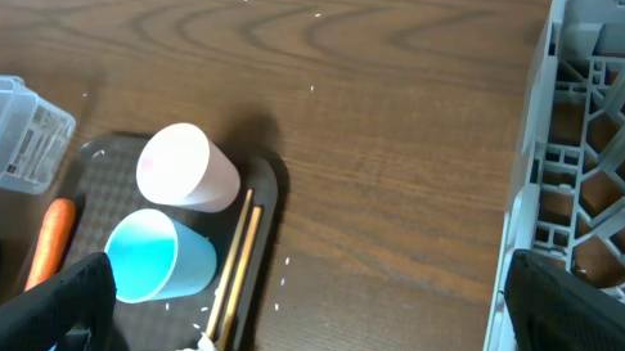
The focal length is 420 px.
Please indicate whether the pink cup located at (187,176) is to the right or left of the gripper jaws in the image.
(a) right (b) left
-> b
From the pink cup located at (187,176), in which camera directions and by how much does the light-blue cup located at (161,256) lie? Left/right, up/down, forward/back please.
(a) 3.1 centimetres to the left / 7.9 centimetres up / 2.0 centimetres forward (b) 3.1 centimetres to the right / 7.9 centimetres down / 2.0 centimetres forward (c) 3.1 centimetres to the right / 7.9 centimetres up / 2.0 centimetres forward (d) 3.1 centimetres to the left / 7.9 centimetres down / 2.0 centimetres forward
-> d
